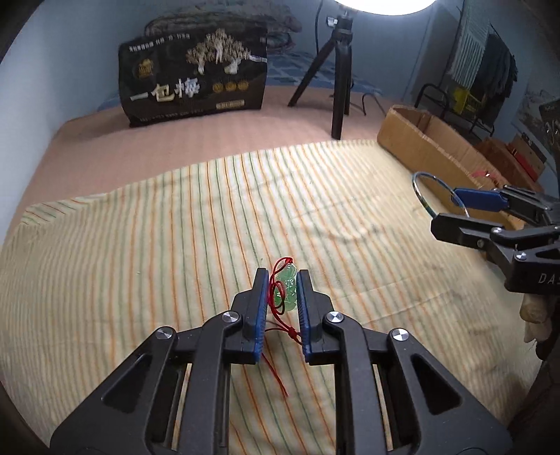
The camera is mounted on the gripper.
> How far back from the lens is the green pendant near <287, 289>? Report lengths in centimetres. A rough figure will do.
around 12cm
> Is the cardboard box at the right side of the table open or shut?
The cardboard box is open at the top.
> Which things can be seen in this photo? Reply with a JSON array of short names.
["striped cloth", "table", "green pendant with red cord", "black gripper fingers", "cardboard box", "black bag with floral pattern", "black stand", "second gripper"]
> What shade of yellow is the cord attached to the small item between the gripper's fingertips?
It isn't yellow; the cord is red.
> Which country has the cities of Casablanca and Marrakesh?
Morocco
